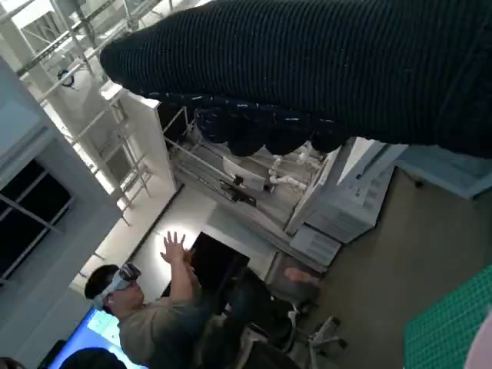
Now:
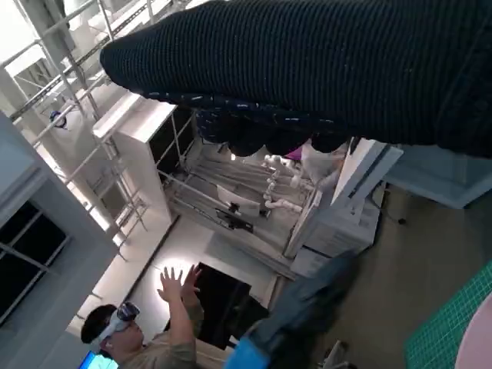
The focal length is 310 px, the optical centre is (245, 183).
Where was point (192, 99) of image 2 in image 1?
on the gripper
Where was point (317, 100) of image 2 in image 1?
on the gripper
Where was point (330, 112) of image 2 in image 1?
on the gripper
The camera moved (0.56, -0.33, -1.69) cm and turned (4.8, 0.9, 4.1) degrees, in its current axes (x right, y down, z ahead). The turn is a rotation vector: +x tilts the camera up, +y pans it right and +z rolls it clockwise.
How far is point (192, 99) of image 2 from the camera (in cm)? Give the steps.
Same point in image 1: it moves with the camera, so can't triangulate
Depth ≈ 8.3 cm
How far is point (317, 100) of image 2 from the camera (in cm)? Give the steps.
Same point in image 1: it moves with the camera, so can't triangulate
Depth ≈ 7.0 cm
